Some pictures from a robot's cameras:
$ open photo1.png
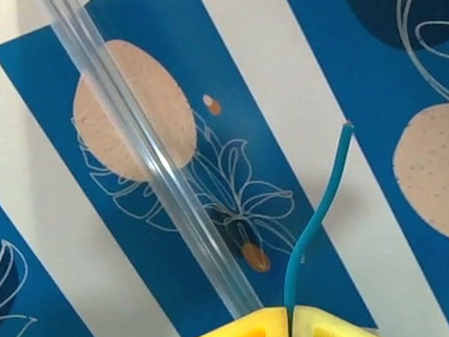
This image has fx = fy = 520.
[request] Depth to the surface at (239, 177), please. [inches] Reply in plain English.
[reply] I'd say 30.9 inches.
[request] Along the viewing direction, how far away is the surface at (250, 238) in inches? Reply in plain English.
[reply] 33.6 inches or so.
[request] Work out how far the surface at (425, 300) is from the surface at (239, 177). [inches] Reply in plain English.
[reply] Roughly 12.4 inches in a straight line.
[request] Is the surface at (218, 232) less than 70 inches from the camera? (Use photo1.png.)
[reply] Yes.
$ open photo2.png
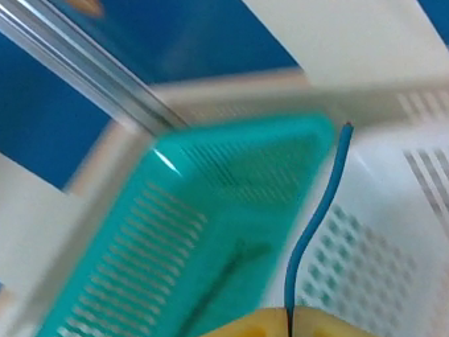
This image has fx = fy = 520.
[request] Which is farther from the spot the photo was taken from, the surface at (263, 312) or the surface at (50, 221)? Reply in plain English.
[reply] The farther one is the surface at (50, 221).
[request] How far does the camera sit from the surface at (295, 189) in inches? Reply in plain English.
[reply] That's 18.1 inches.
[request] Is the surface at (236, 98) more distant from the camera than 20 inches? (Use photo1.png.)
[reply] Yes.
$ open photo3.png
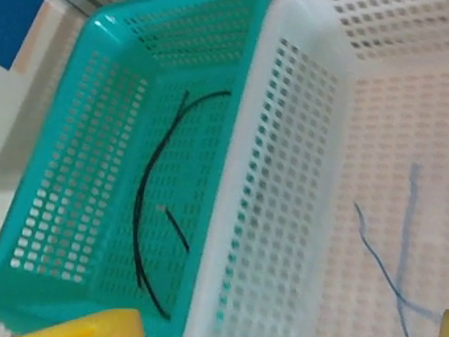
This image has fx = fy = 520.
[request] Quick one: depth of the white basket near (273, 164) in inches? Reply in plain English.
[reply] Close to 16.6 inches.
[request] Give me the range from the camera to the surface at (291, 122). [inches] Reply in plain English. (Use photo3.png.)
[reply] 17.2 inches, roughly.
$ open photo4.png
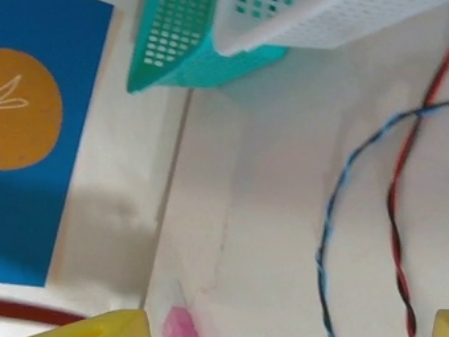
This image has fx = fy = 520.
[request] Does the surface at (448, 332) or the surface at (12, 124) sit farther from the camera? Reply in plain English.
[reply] The surface at (12, 124), by depth.
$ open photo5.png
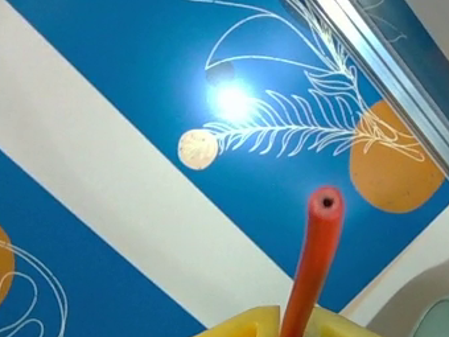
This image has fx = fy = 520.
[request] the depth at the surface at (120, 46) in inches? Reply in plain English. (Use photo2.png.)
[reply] Somewhere near 21.0 inches.
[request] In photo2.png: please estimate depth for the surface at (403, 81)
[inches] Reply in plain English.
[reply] The camera is 13.2 inches from the surface at (403, 81).
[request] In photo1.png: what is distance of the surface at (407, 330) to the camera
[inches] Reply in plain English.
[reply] Roughly 27.9 inches.
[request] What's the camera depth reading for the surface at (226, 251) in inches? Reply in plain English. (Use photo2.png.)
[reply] It's roughly 20.9 inches from the lens.
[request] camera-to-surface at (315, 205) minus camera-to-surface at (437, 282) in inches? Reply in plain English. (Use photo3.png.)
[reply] Around 2.9 inches deeper.
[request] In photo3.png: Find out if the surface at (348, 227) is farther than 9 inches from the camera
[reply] Yes.
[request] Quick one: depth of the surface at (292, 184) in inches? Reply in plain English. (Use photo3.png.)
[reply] 17.0 inches from the camera.
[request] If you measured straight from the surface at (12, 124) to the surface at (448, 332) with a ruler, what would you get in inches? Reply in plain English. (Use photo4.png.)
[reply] Best guess: 28.5 inches.
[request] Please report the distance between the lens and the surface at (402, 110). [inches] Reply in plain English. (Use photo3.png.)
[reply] That's 17.4 inches.
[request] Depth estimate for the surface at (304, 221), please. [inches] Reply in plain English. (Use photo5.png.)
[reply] Roughly 26.9 inches from the viewpoint.
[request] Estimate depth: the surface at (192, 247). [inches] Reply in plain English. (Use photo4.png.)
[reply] Estimated at 25.8 inches.
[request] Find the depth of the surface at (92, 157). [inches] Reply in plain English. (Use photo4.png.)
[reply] Roughly 30.5 inches from the viewpoint.
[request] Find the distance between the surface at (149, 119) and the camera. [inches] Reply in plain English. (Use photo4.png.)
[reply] 31.9 inches, roughly.
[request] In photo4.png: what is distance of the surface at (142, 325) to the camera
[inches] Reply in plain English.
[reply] Looks like 3.7 inches.
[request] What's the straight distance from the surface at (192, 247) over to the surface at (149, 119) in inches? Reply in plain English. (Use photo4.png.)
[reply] It's about 9.6 inches.
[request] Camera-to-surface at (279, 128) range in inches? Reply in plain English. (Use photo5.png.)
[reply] Estimated at 25.6 inches.
